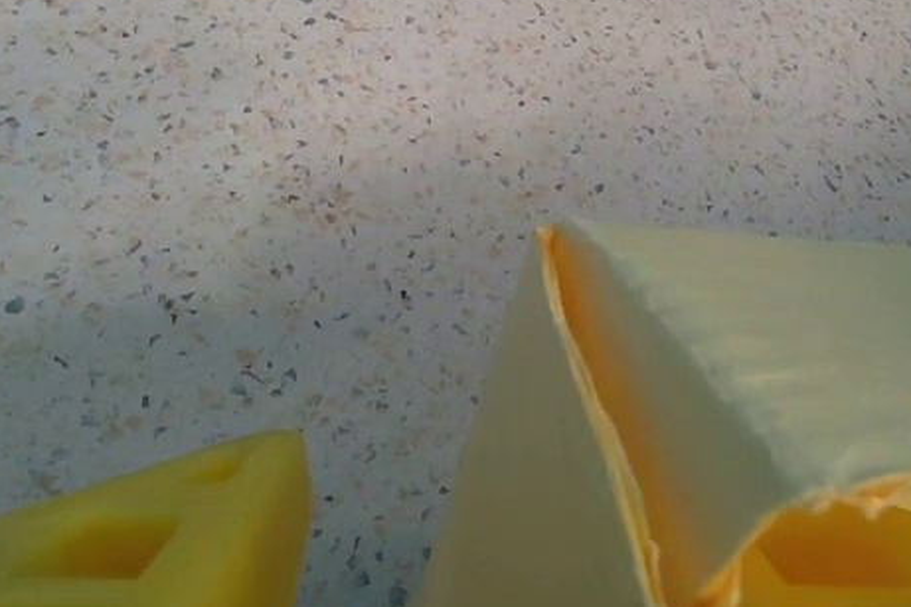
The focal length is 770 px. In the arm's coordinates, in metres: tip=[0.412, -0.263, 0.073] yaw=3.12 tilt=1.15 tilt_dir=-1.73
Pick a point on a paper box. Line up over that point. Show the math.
Paper box: pixel (694, 384)
Spot straight below the gripper: (369, 571)
Gap right in the picture ≈ 0.010 m
Gap up in the picture ≈ -0.002 m
Picture right, in the arm's axes = (cos(yaw), sin(yaw)) = (cos(3.12), sin(3.12)) = (-1.000, 0.022)
Picture up, in the arm's axes = (-sin(yaw), cos(yaw)) = (-0.022, -1.000)
Move = gap right × picture right + gap up × picture up = 0.010 × (-1.000, 0.022) + (-0.002) × (-0.022, -1.000) = (-0.010, 0.002) m
Goal = tip + move = (0.412, -0.263) + (-0.010, 0.002) = (0.402, -0.261) m
Distance to move = √((-0.010)² + 0.002²) = 0.010 m
Lined up before moving (within 0.02 m)? 0.010 < 0.02, so yes
